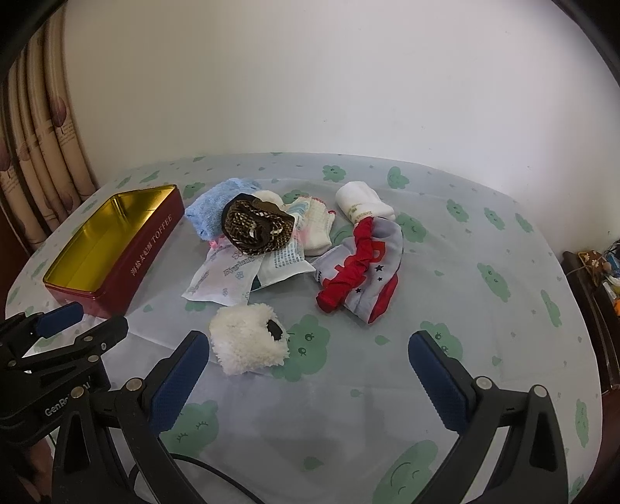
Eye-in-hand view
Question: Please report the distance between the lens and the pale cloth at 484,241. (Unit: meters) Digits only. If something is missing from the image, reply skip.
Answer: 0.297

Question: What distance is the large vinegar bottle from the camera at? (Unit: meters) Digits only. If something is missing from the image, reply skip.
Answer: skip

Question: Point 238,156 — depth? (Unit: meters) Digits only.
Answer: 0.508

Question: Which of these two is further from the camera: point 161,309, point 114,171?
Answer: point 114,171

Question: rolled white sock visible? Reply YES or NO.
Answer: YES

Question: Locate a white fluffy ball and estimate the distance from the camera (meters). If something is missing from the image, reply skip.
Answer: 247,345, 0.160 m

